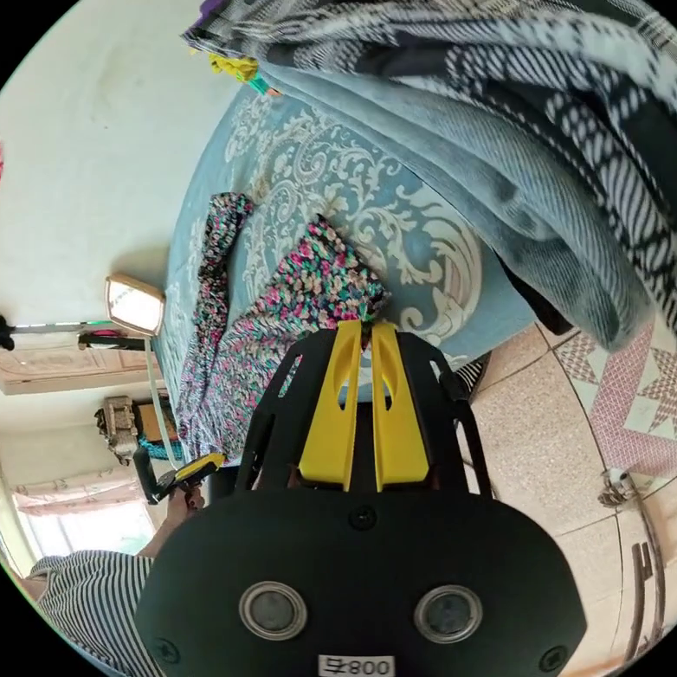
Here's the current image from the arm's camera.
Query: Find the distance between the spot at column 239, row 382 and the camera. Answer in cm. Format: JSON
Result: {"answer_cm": 42.9}
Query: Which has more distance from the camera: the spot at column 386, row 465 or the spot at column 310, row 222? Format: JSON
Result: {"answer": "spot at column 310, row 222"}
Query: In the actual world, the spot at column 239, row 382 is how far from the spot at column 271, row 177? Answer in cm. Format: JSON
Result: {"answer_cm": 36.1}
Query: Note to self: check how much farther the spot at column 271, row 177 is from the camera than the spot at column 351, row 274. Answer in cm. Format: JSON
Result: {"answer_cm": 12.5}
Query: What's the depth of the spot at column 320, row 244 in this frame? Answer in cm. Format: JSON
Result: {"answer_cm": 24.5}
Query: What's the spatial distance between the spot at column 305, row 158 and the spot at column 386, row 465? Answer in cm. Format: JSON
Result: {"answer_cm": 37.0}
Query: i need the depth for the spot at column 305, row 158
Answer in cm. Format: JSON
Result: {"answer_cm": 28.6}
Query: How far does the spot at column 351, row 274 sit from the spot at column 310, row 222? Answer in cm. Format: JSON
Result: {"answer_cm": 8.9}
